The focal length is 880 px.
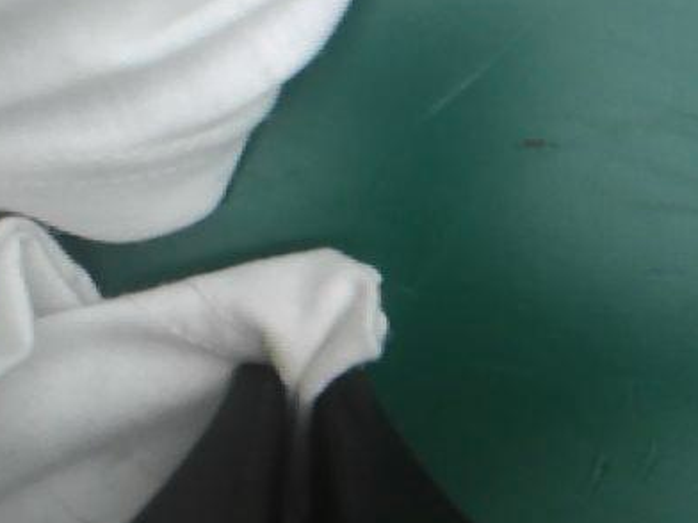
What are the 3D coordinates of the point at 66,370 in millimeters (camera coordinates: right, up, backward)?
(-37, -14, -115)

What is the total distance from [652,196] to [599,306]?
0.054 feet

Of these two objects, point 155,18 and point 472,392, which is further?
point 472,392

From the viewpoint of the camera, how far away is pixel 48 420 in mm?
114

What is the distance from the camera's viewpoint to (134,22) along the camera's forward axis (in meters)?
0.10

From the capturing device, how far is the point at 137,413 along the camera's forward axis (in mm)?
118

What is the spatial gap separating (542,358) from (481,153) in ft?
0.10

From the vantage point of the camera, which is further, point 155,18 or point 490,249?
point 490,249

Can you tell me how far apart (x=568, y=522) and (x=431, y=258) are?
42 millimetres

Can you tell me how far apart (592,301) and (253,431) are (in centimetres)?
5.1

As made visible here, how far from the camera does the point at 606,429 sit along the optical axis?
0.417ft

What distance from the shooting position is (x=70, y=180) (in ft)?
0.35

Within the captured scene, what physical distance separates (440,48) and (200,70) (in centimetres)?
3.4

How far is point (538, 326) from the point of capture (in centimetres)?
12.4

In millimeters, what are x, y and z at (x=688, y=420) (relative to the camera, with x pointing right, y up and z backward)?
(46, -21, -126)

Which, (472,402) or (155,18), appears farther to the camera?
(472,402)

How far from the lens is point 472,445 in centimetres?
12.9

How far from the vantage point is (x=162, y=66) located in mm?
98

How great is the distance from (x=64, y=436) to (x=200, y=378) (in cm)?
1.9

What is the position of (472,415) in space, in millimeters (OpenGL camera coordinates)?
(17, -22, -128)

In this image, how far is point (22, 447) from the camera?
0.11m
